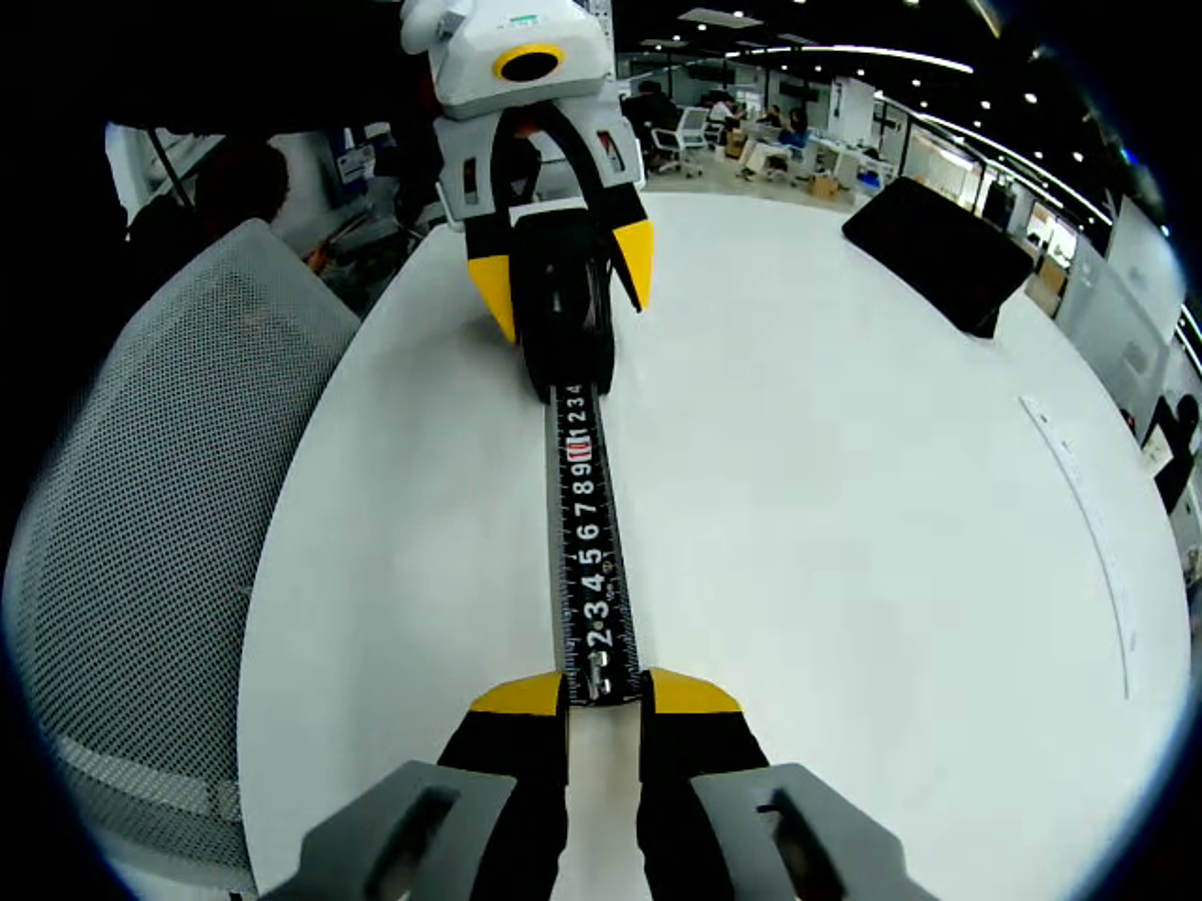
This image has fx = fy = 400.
The width across the tape measure at pixel (598, 646) works out to 2.4 centimeters.
